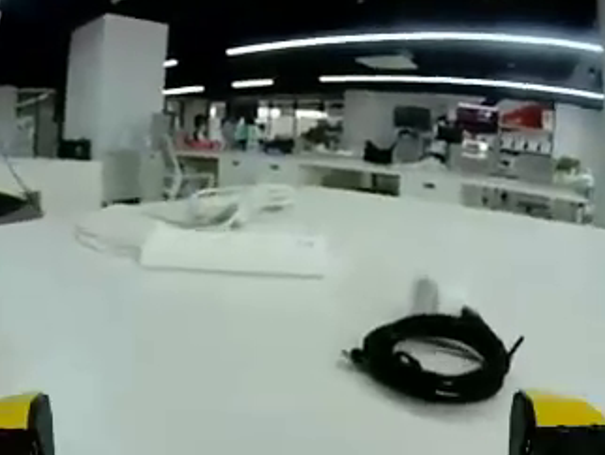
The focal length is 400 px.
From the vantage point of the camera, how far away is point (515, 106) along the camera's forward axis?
4.430 m

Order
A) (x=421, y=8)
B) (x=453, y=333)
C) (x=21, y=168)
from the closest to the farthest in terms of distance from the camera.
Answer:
(x=453, y=333), (x=21, y=168), (x=421, y=8)

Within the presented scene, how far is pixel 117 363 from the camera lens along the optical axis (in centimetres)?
22.9

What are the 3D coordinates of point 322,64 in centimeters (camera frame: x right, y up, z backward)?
(28.3, 219.3, -505.7)

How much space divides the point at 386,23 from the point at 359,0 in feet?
1.834

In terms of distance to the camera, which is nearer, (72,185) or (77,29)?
(72,185)

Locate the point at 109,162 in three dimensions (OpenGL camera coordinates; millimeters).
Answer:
(-2180, 742, -4105)

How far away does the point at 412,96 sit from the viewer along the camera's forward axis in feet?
16.393

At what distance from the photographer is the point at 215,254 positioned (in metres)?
0.414

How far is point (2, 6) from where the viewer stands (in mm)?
3322

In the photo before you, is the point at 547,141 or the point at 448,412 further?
the point at 547,141

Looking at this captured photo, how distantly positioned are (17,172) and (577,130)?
543.9cm

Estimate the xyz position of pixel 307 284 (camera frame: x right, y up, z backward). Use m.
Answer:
(0.005, -0.057, -0.395)

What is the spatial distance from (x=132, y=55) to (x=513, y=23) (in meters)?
4.402

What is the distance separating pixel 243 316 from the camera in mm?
316

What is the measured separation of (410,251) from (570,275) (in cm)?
23.8

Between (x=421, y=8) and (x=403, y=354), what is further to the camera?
(x=421, y=8)

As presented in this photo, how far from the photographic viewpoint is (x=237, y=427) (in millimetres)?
186

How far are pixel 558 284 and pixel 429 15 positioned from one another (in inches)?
176.75

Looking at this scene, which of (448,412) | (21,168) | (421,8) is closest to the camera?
(448,412)

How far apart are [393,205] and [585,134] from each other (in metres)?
4.437

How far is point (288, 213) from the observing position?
778 mm

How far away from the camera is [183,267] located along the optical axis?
1.368 feet
